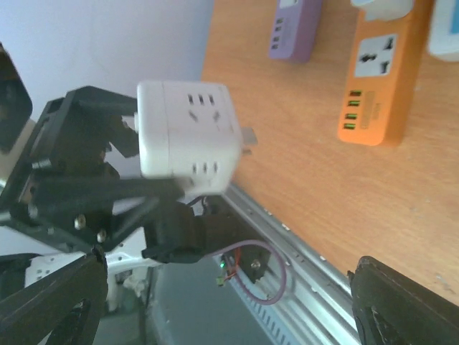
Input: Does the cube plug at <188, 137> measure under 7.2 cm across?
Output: Yes.
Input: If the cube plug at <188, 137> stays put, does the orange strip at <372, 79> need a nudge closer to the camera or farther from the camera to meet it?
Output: closer
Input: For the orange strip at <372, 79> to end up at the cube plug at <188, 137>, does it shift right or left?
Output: left
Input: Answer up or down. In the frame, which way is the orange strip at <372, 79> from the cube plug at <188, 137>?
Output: up
